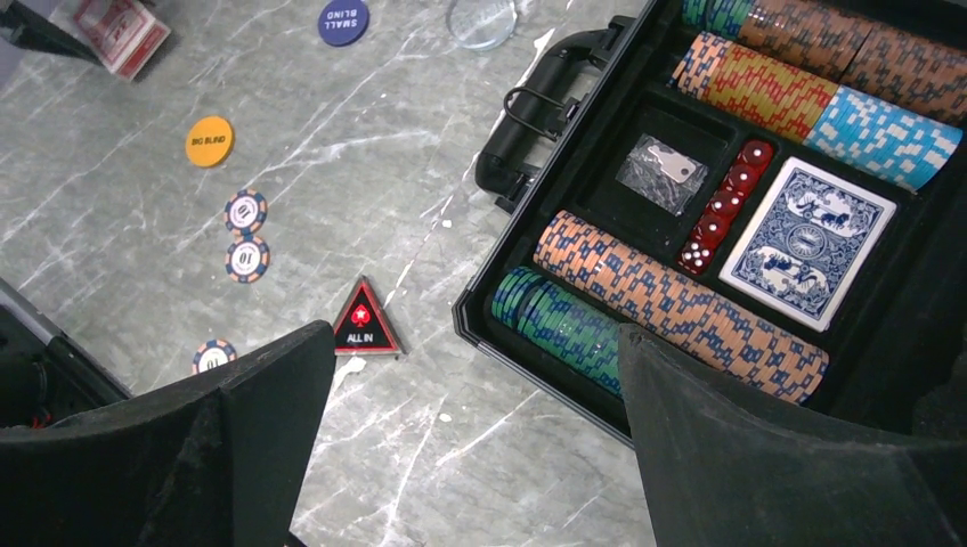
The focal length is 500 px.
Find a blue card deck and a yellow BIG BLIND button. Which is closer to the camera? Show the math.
Blue card deck: pixel (820, 219), depth ~ 29.8 cm
Yellow BIG BLIND button: pixel (210, 141), depth ~ 44.0 cm
Comparison: 29.8 < 44.0
Closer: blue card deck
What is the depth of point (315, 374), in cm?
13.3
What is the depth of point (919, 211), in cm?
27.7
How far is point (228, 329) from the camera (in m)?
0.40
